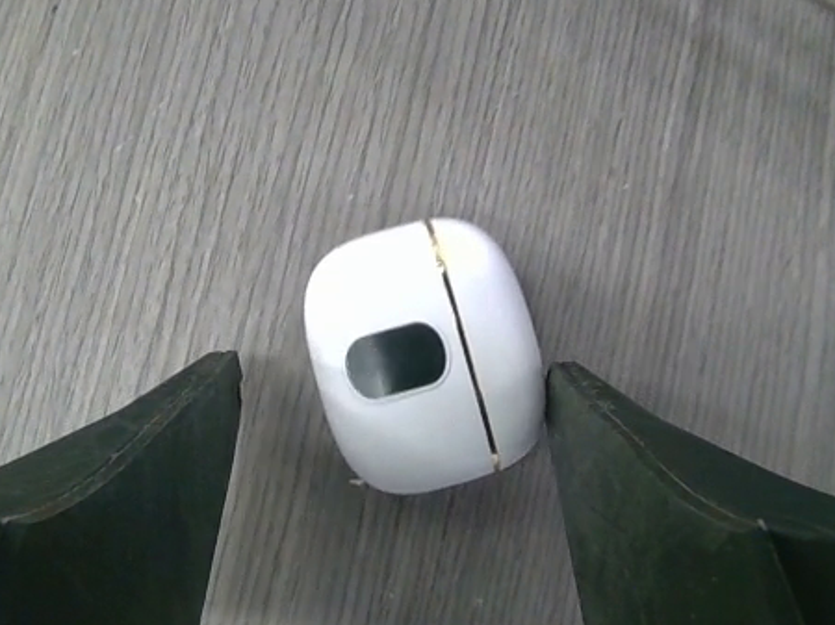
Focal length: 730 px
The camera sees the closed white case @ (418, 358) at a depth of 5.4 inches.
The TCP must translate sideways to align with the closed white case, by 0.2 inches to the right.
